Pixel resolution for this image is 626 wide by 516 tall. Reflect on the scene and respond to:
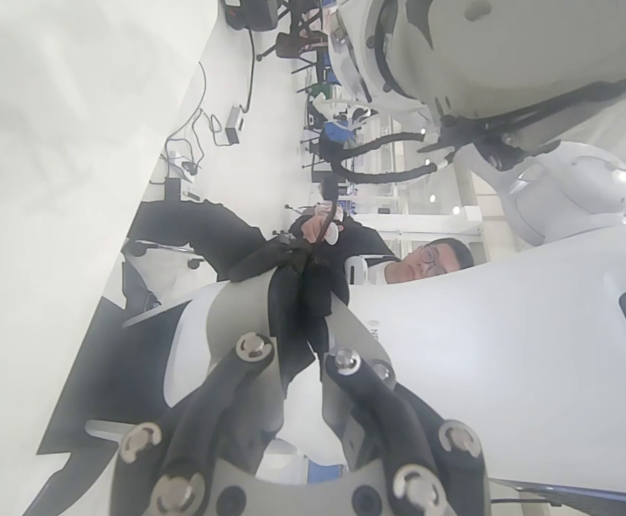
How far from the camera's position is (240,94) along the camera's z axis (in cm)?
263.2

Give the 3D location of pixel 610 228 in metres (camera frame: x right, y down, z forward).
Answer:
(0.306, -0.028, 0.334)

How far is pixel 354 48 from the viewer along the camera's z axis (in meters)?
0.213

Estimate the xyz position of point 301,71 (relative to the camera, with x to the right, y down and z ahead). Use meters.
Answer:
(-0.176, -2.651, 4.715)

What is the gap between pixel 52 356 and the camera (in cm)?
24.6

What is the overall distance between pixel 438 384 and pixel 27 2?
443mm

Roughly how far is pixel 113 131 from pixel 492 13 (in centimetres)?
34.0

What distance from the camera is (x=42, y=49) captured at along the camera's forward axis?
0.240 meters

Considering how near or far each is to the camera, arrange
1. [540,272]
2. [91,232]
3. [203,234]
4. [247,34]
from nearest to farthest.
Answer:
1. [91,232]
2. [540,272]
3. [203,234]
4. [247,34]

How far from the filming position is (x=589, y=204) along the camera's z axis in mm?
391

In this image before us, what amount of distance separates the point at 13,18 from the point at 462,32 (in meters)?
0.298

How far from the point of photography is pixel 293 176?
454.5cm

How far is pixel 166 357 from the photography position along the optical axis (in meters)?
0.381

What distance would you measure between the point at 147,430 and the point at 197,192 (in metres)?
1.974

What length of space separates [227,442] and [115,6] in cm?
41.3

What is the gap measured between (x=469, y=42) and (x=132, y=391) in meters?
0.520

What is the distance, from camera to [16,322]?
217mm

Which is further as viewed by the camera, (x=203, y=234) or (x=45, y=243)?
(x=203, y=234)

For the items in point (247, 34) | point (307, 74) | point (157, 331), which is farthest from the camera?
point (307, 74)

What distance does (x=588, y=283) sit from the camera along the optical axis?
29.9 centimetres

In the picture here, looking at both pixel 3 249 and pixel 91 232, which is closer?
pixel 3 249

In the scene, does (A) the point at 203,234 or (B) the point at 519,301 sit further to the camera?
(A) the point at 203,234

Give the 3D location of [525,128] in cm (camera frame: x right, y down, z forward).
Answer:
(4.8, -2.9, 7.5)
